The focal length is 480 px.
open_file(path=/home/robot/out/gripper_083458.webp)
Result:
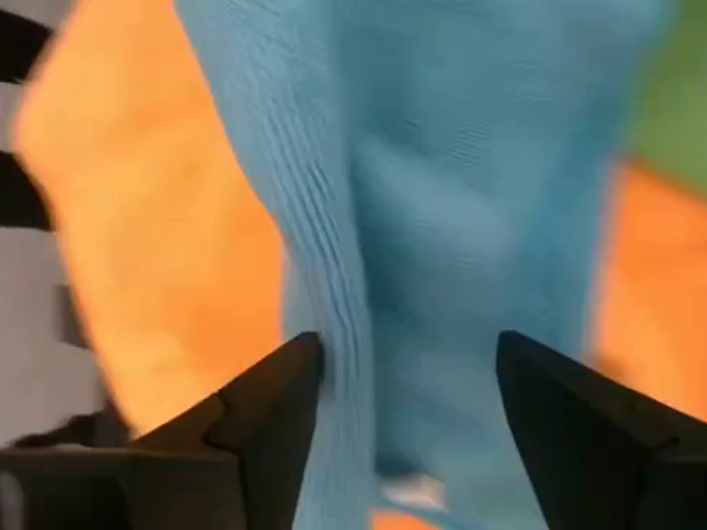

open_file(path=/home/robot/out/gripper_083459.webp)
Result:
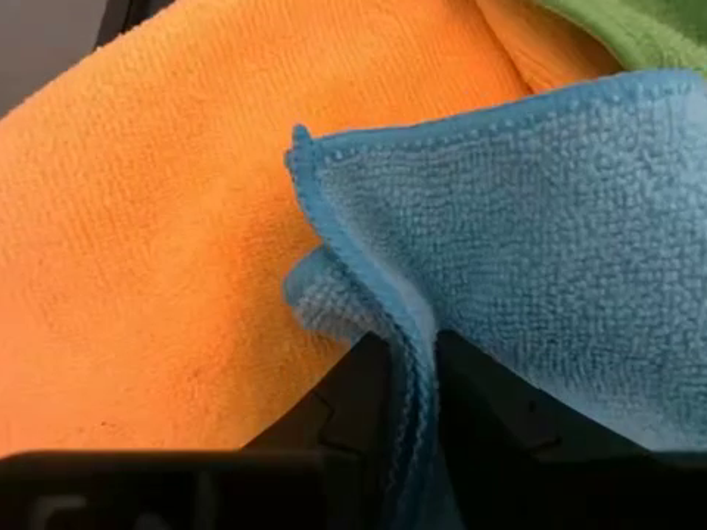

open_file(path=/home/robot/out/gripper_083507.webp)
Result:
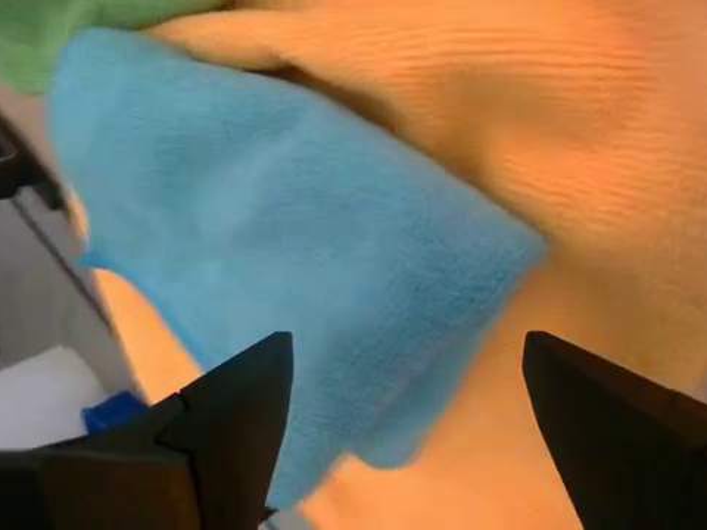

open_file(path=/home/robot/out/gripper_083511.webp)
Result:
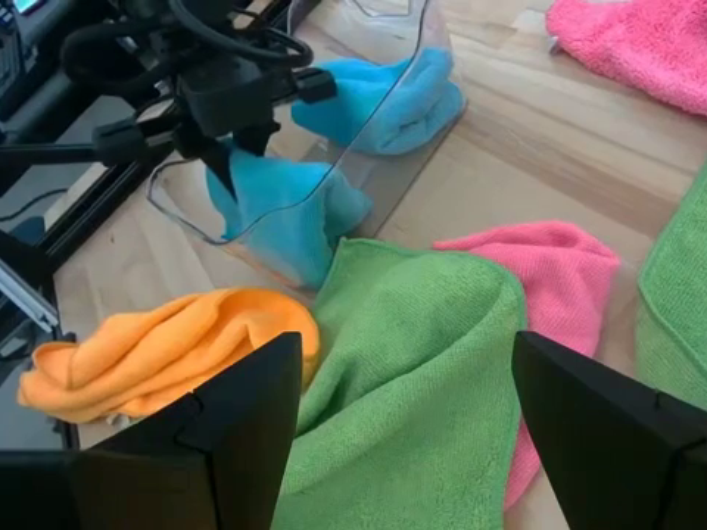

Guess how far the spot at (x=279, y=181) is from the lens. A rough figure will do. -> 352mm
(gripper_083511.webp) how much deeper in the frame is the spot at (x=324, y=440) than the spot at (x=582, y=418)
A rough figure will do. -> 196mm
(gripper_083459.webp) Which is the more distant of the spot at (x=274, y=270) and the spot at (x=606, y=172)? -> The spot at (x=274, y=270)
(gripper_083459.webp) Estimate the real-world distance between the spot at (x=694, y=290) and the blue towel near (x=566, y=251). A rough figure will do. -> 23mm
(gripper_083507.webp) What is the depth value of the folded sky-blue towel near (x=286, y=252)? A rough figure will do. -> 131mm
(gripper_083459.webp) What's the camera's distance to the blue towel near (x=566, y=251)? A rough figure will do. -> 88mm
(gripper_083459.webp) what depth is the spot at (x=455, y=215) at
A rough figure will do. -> 95mm
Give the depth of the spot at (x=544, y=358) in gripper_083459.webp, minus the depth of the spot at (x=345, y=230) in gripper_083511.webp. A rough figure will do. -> -297mm
